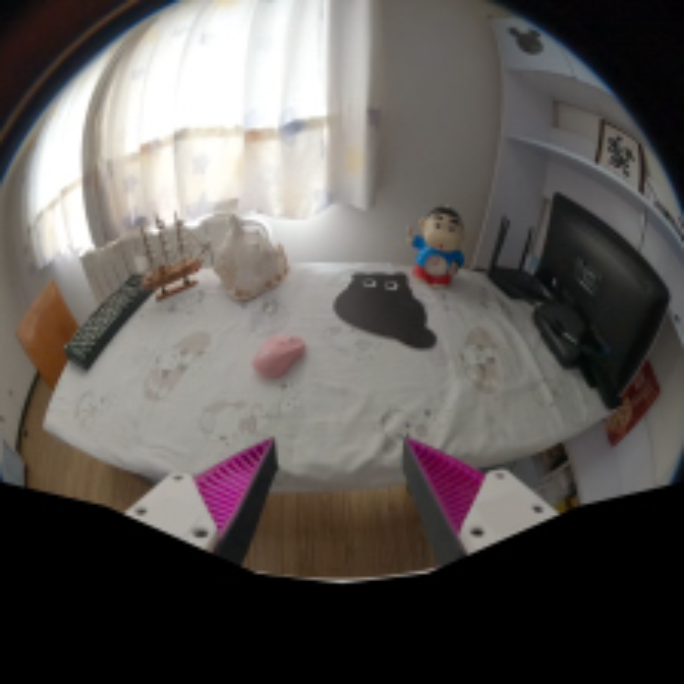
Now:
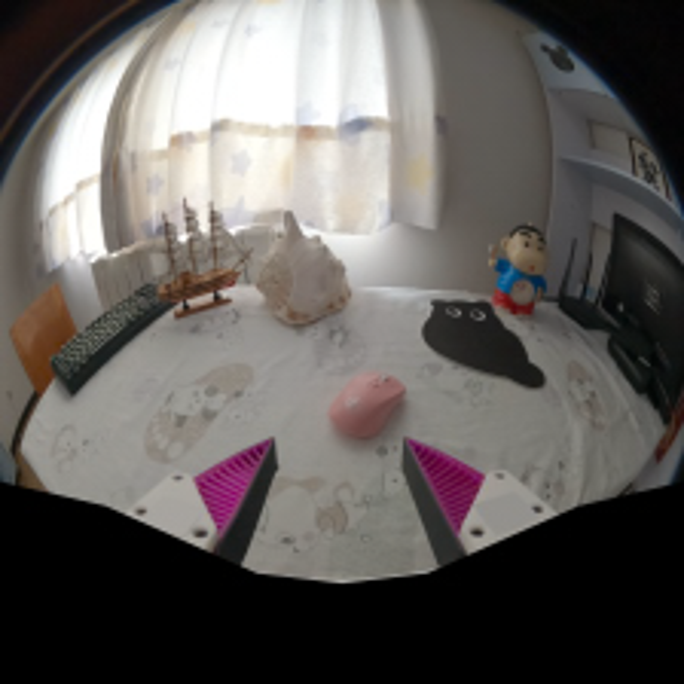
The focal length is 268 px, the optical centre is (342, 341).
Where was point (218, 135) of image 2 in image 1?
[180, 143]
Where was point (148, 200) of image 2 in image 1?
[125, 198]
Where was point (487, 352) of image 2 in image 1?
[385, 318]
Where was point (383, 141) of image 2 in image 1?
[317, 139]
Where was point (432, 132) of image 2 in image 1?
[364, 125]
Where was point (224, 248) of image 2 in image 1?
[189, 245]
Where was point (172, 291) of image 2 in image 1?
[153, 282]
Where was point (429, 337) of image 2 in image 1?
[338, 306]
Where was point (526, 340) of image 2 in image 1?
[431, 308]
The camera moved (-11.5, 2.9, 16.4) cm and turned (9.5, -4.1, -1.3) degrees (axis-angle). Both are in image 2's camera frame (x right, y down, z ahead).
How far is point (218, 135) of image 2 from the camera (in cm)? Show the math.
Same point in image 1: (180, 143)
Lens distortion: too large to triangulate
Depth ≈ 50.1 cm
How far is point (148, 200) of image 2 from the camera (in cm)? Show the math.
Same point in image 1: (125, 198)
Lens distortion: too large to triangulate
Depth ≈ 62.7 cm
